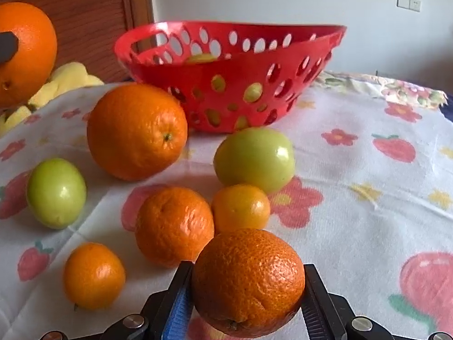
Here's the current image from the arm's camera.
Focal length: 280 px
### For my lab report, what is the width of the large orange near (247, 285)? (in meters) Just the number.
0.042

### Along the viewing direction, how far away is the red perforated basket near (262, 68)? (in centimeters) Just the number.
19.1

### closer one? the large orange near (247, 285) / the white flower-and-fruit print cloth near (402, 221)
large orange

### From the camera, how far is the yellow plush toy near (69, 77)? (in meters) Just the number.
0.618

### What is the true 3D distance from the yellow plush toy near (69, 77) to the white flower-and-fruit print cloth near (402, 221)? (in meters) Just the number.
0.819

